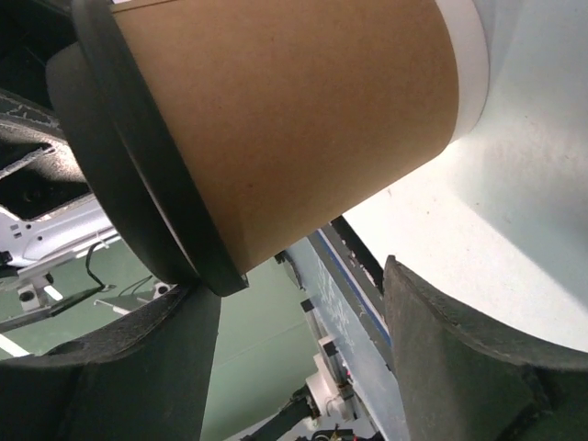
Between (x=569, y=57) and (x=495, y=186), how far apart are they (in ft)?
0.161

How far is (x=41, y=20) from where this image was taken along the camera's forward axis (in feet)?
0.527

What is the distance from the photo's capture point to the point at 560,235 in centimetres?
10.7

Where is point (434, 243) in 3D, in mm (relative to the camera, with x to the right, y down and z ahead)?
(67, 11, 187)

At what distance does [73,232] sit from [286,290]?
1002 millimetres

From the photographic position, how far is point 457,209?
15.5 cm

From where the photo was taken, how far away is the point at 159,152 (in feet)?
0.274

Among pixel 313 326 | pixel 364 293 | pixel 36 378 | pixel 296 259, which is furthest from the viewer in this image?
pixel 313 326

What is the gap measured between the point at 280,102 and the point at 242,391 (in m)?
1.634

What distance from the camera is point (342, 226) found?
13.95 inches

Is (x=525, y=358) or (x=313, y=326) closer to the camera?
(x=525, y=358)

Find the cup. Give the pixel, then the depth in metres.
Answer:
[302, 119], 0.094 metres

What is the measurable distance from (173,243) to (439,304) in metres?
0.067

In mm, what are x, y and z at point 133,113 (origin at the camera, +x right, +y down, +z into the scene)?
(-33, -22, 82)

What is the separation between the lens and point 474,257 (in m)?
0.158

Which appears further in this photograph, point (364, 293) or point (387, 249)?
point (364, 293)

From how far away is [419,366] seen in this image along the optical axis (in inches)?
4.02

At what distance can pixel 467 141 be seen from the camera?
130mm
